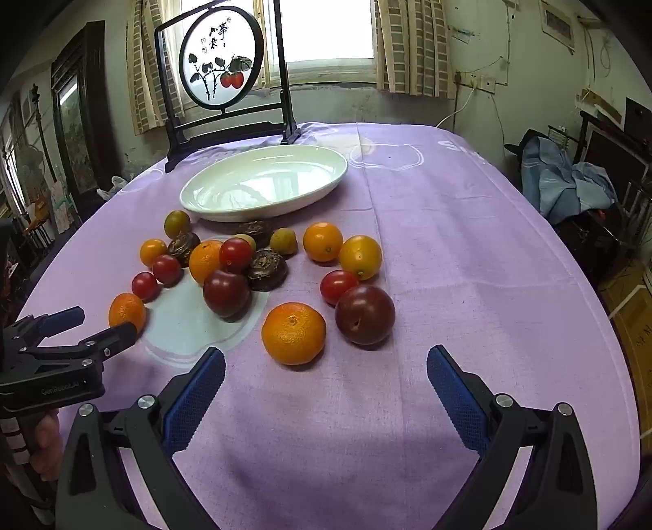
Of pixel [497, 161] and pixel [324, 284], nearest the camera position is pixel [324, 284].
Between pixel [441, 341] and pixel [218, 365], the distance is 6 inches.
Of pixel [218, 365] and pixel [441, 341], the shallower in depth is pixel [218, 365].
